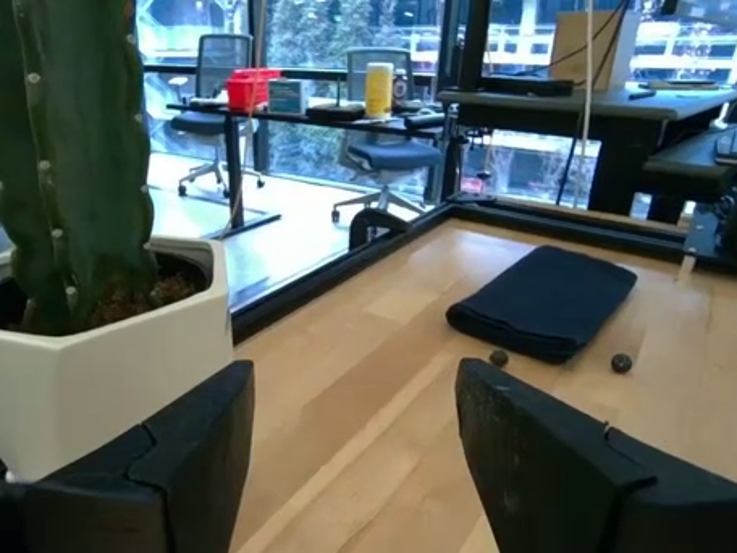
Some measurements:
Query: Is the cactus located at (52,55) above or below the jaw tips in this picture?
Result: above
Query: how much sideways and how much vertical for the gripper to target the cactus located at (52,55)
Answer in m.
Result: left by 0.107 m / up by 0.073 m
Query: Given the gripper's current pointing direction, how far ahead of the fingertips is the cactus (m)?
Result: 0.117 m
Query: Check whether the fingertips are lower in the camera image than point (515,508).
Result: no
